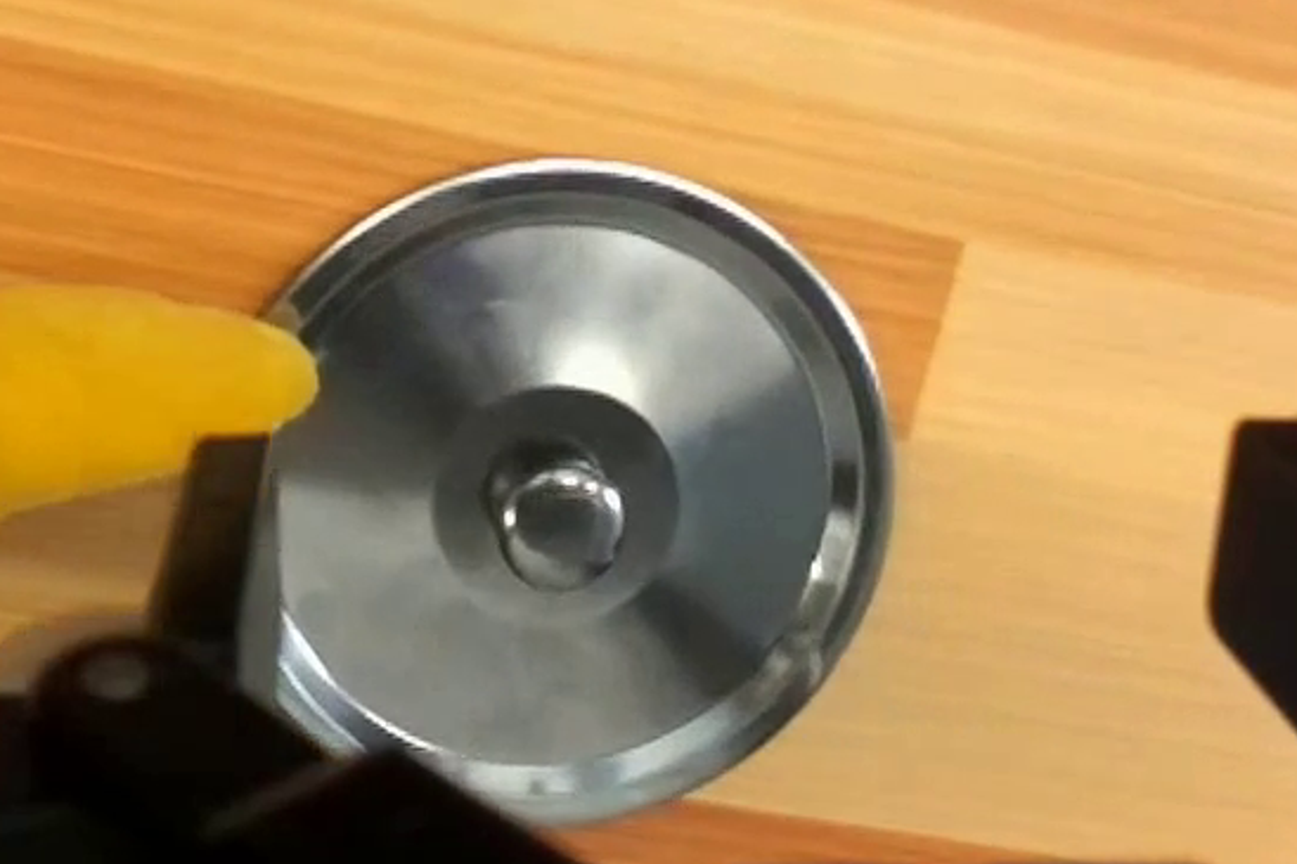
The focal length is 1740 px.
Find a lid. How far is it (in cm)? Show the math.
Location: (581, 633)
Endpoints: (581, 162), (581, 822)
Size in the image = 822 − 162 = 660 px
Real size ≈ 9.9 cm
Distance = focal length × real size / size in the image = 1740 × 9.9 / 660 = 26.1 cm
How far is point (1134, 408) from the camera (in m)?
0.263
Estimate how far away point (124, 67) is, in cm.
23.6
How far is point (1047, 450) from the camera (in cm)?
26.2
